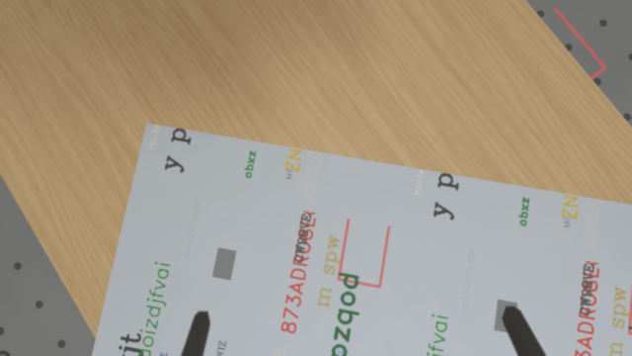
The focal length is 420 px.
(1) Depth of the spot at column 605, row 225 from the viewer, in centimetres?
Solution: 22.2 centimetres
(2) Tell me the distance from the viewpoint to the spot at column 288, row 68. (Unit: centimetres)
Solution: 24.1 centimetres
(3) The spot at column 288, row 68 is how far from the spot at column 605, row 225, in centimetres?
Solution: 19.0 centimetres
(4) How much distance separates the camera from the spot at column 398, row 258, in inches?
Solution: 8.8 inches
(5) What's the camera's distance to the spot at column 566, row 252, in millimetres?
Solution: 221 millimetres
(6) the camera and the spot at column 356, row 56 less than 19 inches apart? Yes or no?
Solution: yes
